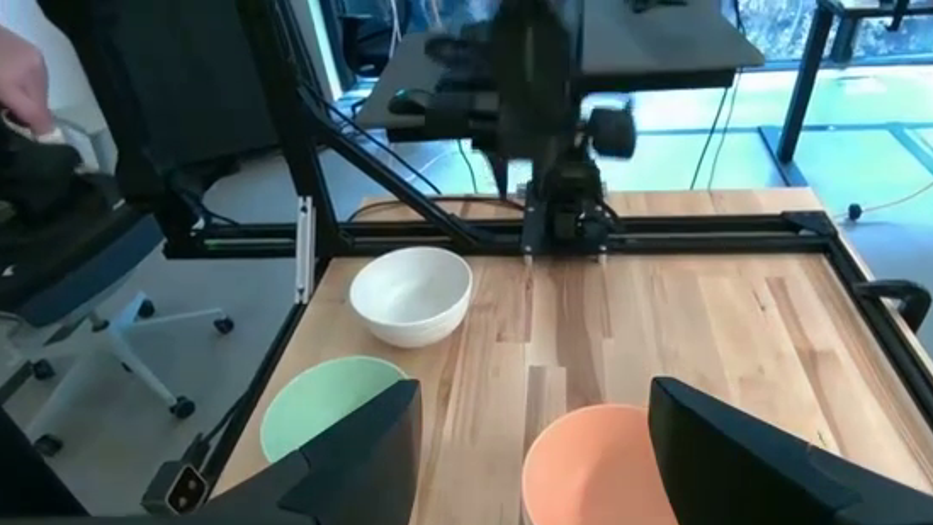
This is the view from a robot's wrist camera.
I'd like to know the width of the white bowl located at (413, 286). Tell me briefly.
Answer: 147 mm or so.
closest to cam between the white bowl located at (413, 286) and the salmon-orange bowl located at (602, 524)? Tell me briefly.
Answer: Should be the salmon-orange bowl.
